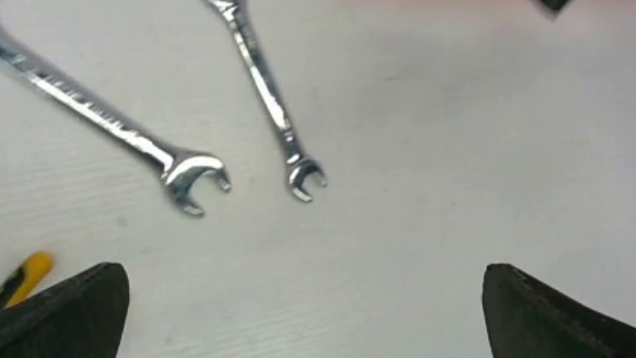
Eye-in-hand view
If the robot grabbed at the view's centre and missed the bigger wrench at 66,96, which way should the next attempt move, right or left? left
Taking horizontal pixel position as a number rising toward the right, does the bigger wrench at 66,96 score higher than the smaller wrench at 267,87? no
